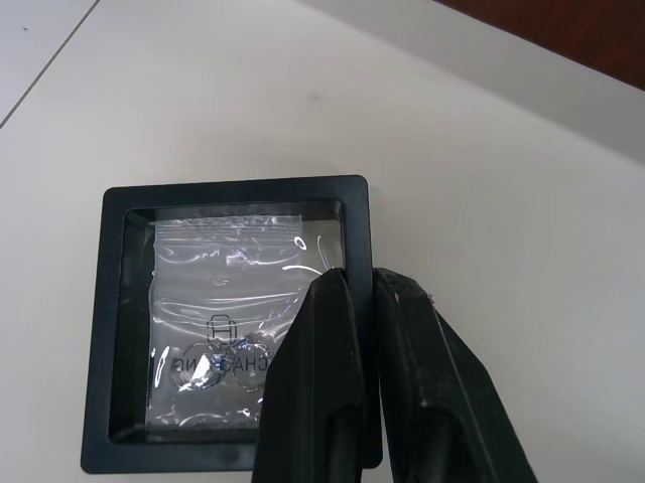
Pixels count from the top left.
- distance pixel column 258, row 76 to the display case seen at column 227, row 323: 3 inches
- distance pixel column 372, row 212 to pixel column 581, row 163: 2 inches
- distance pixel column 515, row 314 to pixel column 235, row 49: 5 inches
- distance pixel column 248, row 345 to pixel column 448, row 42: 4 inches
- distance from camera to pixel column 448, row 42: 5 inches
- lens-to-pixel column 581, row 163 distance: 4 inches
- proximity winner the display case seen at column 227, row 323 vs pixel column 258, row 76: the display case seen at column 227, row 323
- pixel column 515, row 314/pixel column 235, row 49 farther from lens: pixel column 235, row 49
